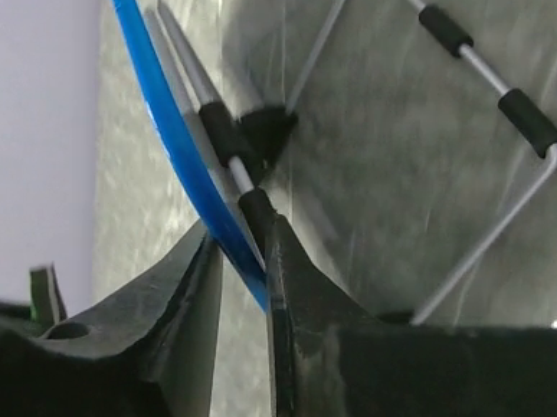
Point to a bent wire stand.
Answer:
(534, 124)

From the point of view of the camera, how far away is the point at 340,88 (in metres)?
0.293

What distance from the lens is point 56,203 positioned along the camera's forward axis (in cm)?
87.9

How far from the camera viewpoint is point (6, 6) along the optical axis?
0.773 m

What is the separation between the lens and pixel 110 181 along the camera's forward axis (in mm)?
752

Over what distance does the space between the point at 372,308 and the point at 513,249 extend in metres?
0.090

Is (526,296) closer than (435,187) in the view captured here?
Yes

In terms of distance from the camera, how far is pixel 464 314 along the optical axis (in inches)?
9.17

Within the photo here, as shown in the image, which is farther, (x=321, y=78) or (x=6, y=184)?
(x=6, y=184)

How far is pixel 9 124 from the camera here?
817 millimetres

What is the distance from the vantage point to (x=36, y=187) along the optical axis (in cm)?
85.9

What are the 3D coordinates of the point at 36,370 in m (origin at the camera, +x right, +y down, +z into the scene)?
(-0.017, 0.011, 0.041)

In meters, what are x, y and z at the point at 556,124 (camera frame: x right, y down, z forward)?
(0.094, -0.029, 0.190)

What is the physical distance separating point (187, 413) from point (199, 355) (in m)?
0.013

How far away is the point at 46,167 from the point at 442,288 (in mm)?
754

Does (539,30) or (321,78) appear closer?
(539,30)

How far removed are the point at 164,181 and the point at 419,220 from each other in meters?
0.349

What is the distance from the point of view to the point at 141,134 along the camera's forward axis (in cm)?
61.0
